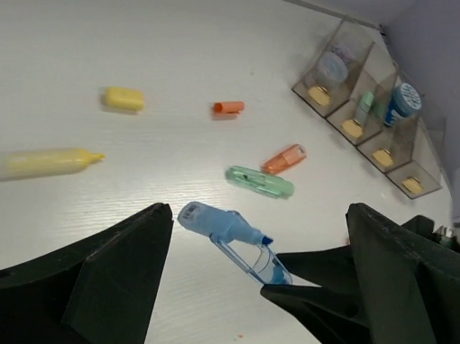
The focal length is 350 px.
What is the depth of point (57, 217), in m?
0.331
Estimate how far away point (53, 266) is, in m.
0.081
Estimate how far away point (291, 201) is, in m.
0.504
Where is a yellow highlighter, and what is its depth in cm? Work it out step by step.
Position in the image: (2, 166)
Opposite edges: (41, 150), (43, 176)
Span in pixels = √((43 - 41)² + (176 - 150)²) = 26 px
Actual span ≈ 2.4 cm
Depth = focal length · actual span / span in pixels = 350 · 2.4 / 26 = 32.3 cm
